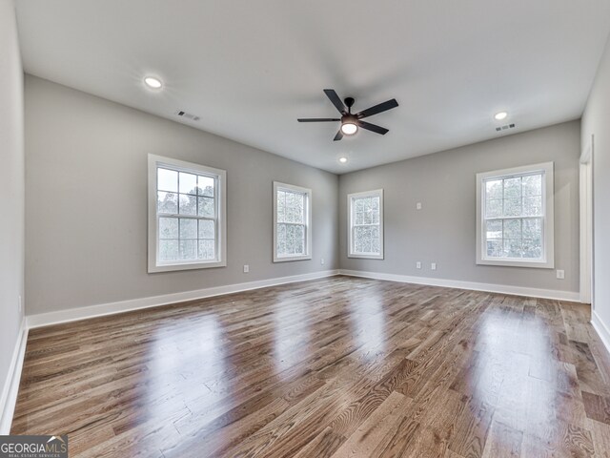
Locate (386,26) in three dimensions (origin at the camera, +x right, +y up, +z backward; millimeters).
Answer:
(679, 1687, -2225)

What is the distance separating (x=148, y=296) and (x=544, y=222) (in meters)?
6.05

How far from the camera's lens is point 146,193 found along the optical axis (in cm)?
371

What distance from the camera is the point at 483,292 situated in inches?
182

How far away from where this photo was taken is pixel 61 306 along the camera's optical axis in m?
3.03

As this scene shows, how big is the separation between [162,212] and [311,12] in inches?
125

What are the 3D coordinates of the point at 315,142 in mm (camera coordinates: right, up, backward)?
(180, 1554, -4812)

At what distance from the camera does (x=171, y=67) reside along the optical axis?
2756 mm

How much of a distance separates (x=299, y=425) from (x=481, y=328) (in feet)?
7.80

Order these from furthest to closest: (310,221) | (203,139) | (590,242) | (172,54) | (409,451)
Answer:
(310,221)
(203,139)
(590,242)
(172,54)
(409,451)

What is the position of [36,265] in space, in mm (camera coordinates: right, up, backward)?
(-2897, -396, -2885)

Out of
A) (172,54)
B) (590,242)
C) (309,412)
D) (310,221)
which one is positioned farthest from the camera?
(310,221)

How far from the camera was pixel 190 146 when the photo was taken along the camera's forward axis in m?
4.21

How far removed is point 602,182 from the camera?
2568mm

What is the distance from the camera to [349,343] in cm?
242

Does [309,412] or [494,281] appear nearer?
[309,412]

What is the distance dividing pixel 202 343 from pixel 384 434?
1721mm

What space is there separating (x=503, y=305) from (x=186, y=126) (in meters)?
5.36

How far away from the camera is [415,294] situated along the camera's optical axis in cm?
451

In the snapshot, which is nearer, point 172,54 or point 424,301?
point 172,54

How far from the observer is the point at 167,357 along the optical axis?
7.04 feet

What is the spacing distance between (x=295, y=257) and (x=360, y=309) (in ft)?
8.31

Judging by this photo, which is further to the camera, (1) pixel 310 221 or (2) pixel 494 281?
(1) pixel 310 221
